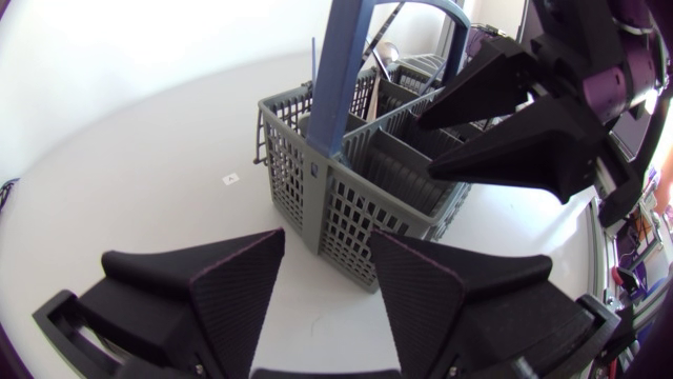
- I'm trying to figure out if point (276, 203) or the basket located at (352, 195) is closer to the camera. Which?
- the basket located at (352, 195)
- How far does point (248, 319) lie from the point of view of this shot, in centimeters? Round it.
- about 6 centimeters
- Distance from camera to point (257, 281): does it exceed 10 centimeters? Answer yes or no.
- no
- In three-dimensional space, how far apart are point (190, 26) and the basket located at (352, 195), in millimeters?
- about 553 millimeters
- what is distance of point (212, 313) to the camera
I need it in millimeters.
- about 44 millimeters
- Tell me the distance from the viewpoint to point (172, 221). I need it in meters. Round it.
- about 0.22 meters
